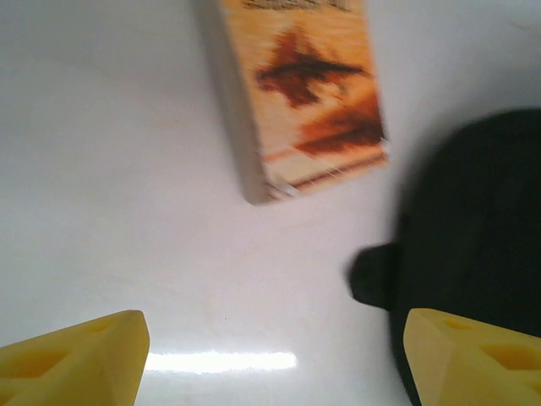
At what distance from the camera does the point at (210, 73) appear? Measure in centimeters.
19.3 centimeters

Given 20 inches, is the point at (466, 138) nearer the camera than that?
Yes

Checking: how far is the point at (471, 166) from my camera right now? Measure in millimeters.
251 millimeters

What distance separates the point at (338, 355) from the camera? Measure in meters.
0.243 meters

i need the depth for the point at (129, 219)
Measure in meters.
0.180 meters

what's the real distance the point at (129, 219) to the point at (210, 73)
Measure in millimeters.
95 millimeters

